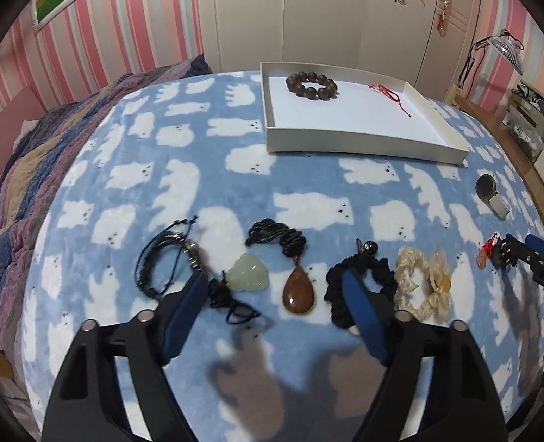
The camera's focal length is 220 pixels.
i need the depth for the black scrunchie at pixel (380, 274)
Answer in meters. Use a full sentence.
From the viewpoint of this photo, the black scrunchie at pixel (380, 274) is 0.161 meters away.
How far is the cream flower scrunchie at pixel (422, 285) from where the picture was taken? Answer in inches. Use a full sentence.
The estimated depth of the cream flower scrunchie at pixel (422, 285) from the camera is 6.4 inches.
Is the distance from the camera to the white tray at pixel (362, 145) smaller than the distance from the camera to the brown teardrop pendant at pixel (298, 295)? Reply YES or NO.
NO
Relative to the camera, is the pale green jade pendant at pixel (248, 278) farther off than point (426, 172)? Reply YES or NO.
NO
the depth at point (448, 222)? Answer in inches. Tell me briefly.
The depth of point (448, 222) is 7.9 inches.
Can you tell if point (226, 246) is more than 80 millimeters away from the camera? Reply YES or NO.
YES
